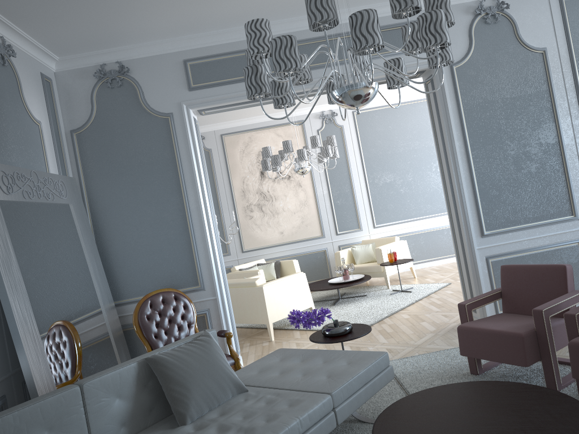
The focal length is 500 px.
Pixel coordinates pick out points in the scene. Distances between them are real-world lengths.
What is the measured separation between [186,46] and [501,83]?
258 centimetres

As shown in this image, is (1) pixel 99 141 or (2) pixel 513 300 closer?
(2) pixel 513 300

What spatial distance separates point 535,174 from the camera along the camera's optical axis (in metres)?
4.12

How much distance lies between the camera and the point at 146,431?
7.44ft

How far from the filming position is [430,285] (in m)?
6.27

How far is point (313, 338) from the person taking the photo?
327cm

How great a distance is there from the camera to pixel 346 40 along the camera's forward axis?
13.4 feet

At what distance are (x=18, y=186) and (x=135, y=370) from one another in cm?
138

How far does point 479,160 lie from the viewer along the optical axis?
4100 mm

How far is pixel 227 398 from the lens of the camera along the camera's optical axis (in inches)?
96.8

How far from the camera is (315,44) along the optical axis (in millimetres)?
4064

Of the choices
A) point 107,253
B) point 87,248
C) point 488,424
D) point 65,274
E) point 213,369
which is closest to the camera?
point 488,424

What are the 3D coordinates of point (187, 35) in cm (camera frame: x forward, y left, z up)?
(395, 80, 136)

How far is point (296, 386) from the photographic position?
250 cm

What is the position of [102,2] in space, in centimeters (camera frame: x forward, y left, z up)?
(316, 118, 130)

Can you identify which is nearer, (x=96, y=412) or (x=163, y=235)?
(x=96, y=412)

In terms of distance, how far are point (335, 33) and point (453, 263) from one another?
479 centimetres

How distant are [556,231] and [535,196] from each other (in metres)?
0.33

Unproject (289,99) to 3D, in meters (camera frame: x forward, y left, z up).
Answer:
(2.62, 0.00, 0.57)

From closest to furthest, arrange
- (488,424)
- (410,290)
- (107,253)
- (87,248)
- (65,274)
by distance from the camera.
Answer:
(488,424) → (65,274) → (87,248) → (107,253) → (410,290)

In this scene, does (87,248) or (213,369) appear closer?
(213,369)

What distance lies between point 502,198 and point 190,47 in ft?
9.23

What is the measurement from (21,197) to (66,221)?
581mm
